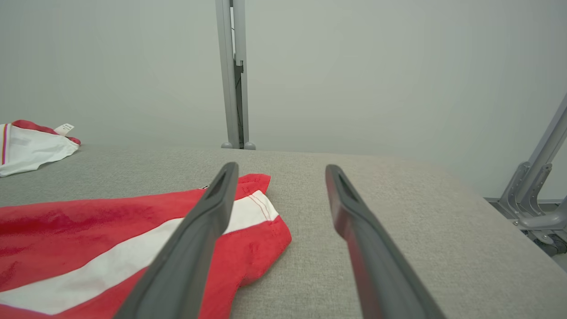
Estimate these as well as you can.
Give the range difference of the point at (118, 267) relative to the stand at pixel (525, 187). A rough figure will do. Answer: -54 centimetres
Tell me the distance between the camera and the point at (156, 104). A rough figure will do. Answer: 71 centimetres
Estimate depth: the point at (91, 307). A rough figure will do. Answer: 16 centimetres
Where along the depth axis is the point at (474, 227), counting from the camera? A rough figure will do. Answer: 27 centimetres
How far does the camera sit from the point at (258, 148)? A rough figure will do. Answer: 78 centimetres
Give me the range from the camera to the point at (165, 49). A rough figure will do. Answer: 64 centimetres
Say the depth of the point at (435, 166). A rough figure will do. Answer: 43 centimetres
